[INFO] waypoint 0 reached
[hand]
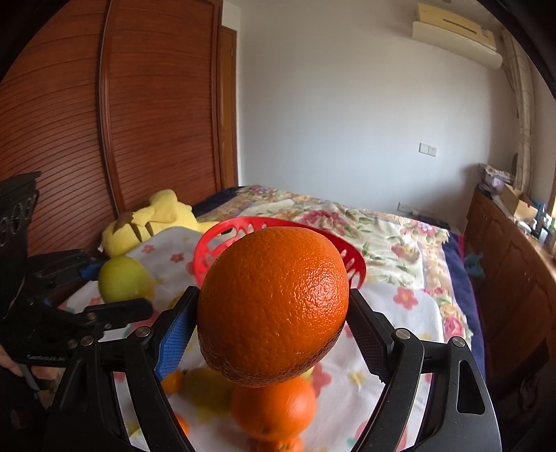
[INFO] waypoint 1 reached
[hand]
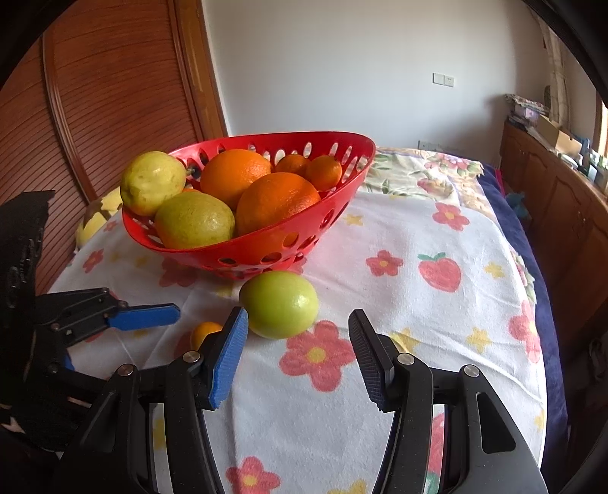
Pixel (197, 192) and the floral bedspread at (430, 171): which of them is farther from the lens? The floral bedspread at (430, 171)
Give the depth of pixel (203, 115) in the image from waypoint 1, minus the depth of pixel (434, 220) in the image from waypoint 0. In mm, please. -554 mm
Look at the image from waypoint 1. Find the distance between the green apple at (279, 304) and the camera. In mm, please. 148 mm
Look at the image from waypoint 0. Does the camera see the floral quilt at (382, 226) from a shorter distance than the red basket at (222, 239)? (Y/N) N
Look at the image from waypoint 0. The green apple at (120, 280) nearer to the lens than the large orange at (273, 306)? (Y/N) N
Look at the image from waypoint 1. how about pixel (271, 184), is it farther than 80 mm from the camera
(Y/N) Y
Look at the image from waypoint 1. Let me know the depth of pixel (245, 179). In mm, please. 227 mm
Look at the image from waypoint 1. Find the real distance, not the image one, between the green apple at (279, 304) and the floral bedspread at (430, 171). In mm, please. 1038 mm
